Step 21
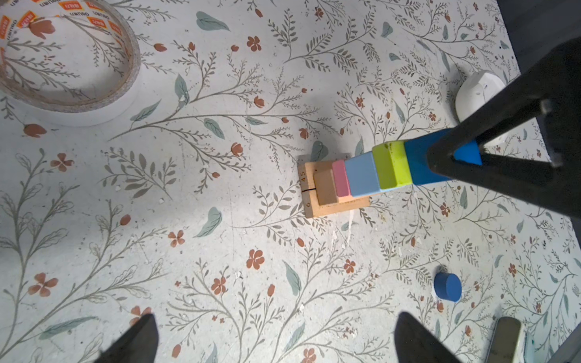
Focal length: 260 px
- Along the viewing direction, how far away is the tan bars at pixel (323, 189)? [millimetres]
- 250 millimetres
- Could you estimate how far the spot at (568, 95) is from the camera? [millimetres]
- 108 millimetres
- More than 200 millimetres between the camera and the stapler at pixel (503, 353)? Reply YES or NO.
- YES
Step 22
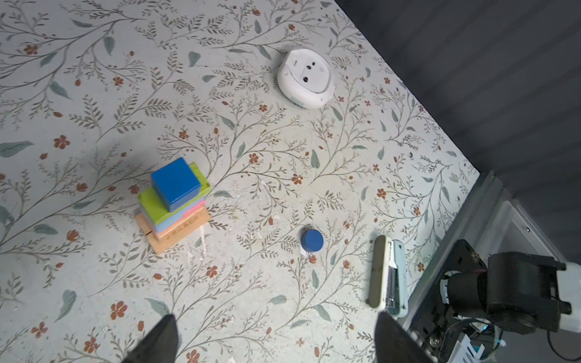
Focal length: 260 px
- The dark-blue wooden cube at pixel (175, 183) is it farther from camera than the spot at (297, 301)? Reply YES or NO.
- NO
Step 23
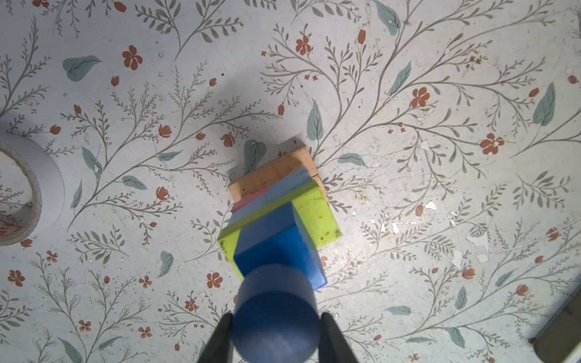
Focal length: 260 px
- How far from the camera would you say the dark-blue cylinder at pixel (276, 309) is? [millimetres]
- 88 millimetres
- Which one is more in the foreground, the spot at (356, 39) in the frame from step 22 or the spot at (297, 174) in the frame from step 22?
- the spot at (297, 174) in the frame from step 22
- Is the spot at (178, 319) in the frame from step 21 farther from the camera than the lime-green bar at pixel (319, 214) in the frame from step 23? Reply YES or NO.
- YES
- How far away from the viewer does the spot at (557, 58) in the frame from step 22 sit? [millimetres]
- 467 millimetres
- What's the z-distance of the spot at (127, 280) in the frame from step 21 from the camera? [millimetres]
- 185 millimetres
